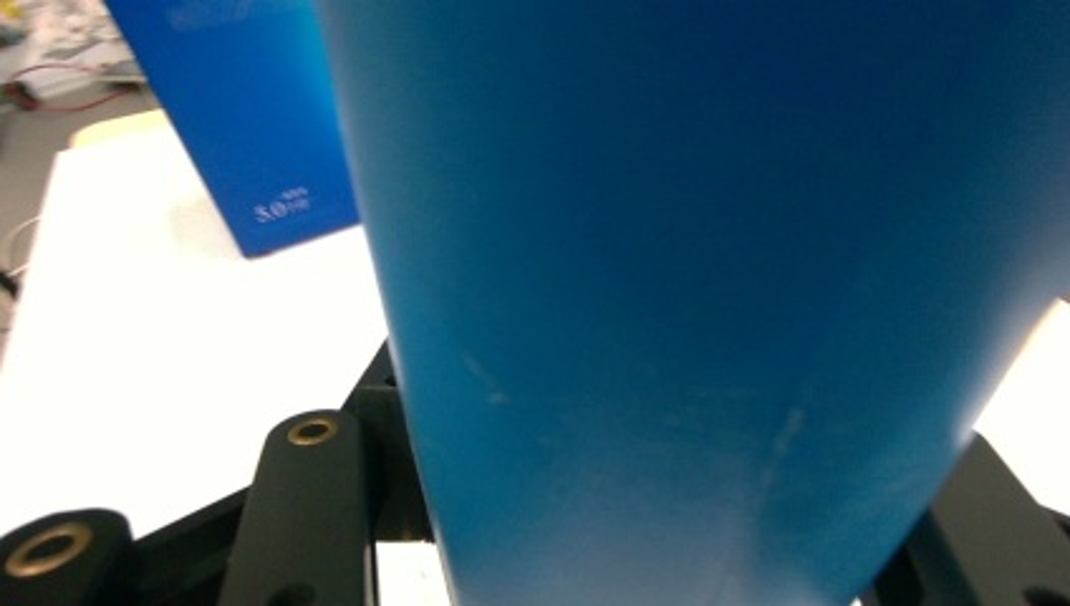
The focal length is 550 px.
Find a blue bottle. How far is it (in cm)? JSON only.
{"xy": [682, 276], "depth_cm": 4.0}
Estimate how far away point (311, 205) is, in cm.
35.5
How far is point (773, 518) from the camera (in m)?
0.056
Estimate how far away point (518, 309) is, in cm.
4.5
